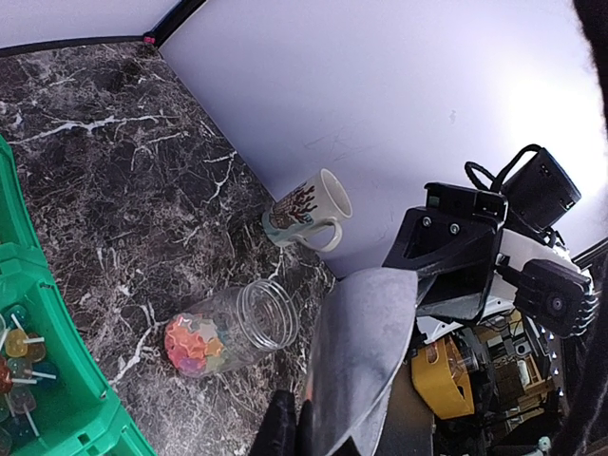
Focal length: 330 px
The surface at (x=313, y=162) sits 67.5cm from the camera.
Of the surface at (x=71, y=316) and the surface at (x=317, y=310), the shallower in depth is the surface at (x=71, y=316).
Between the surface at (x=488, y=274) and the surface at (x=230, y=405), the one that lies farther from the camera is the surface at (x=230, y=405).
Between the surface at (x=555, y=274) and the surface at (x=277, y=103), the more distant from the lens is the surface at (x=277, y=103).
